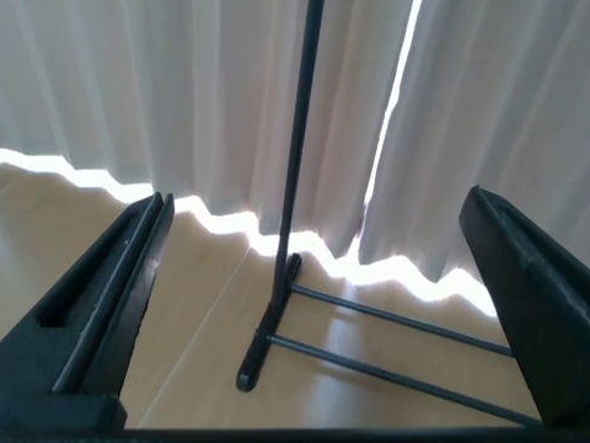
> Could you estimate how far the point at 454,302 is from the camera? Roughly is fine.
roughly 102 centimeters
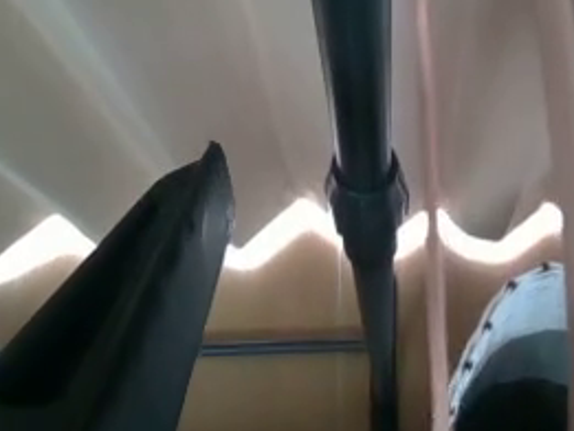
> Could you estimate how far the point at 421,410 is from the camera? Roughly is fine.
roughly 93 centimeters
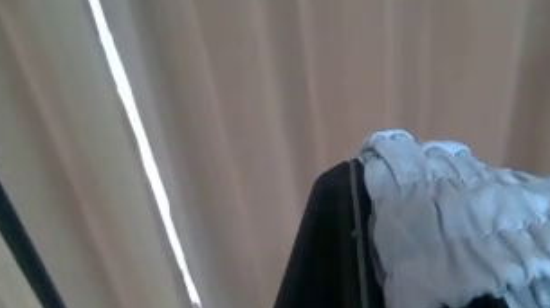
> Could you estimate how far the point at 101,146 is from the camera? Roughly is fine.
roughly 85 centimeters
